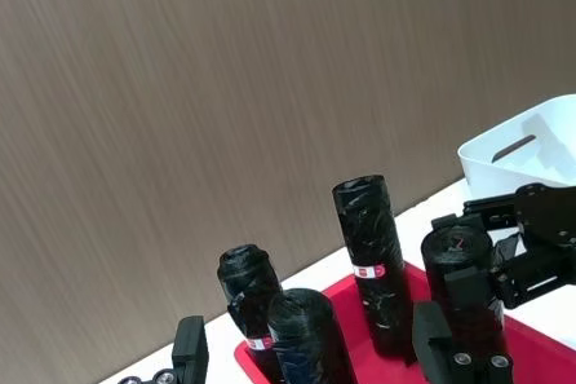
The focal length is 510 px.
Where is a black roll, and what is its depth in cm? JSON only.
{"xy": [362, 198], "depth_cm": 42.1}
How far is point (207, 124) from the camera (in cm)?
55.8
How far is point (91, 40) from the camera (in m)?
0.491
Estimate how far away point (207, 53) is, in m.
0.543
